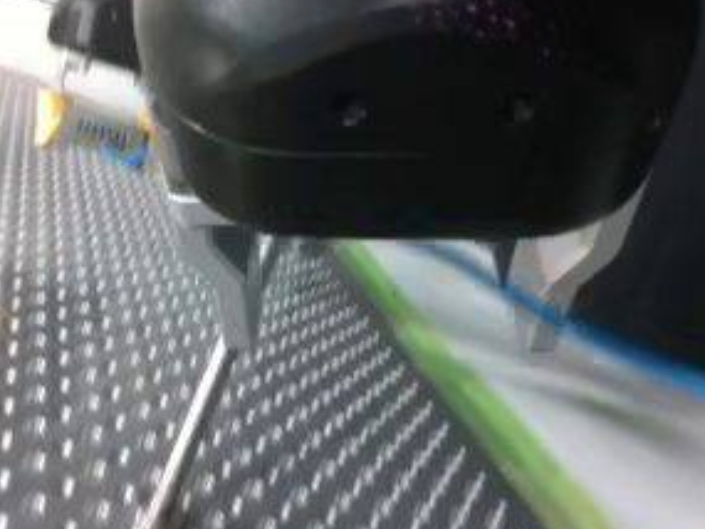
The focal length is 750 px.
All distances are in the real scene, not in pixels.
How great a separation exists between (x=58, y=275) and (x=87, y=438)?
0.445ft

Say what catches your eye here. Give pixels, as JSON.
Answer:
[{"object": "blue cable", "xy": [671, 372]}]

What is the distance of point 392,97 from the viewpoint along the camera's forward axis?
3.37 inches

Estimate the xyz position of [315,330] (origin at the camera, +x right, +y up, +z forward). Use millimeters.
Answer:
(-23, -40, 456)

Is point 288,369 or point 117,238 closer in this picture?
point 288,369

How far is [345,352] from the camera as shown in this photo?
1.455ft

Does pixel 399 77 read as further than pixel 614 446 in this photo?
No

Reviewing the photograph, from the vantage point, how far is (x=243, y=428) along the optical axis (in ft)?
1.050

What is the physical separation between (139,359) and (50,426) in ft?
0.236

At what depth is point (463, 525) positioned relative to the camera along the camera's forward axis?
12.80 inches

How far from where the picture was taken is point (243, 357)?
1.257 ft

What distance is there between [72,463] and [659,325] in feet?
2.328

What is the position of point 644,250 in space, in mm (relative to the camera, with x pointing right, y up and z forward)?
(317, 15, 829)

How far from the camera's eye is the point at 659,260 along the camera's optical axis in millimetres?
821

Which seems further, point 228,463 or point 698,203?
point 698,203

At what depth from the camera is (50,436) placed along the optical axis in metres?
0.262

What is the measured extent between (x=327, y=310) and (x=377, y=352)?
0.171 feet

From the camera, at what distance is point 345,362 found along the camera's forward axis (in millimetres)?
431
